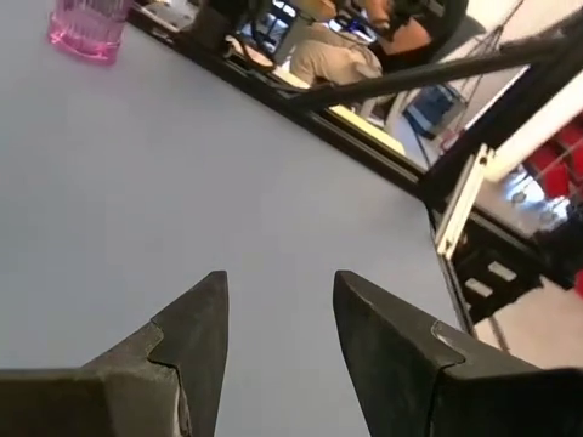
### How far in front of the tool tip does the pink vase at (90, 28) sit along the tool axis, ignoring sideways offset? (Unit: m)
Roughly 0.276 metres.

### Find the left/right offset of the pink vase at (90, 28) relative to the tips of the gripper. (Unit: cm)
From here, 14.5 centimetres left.

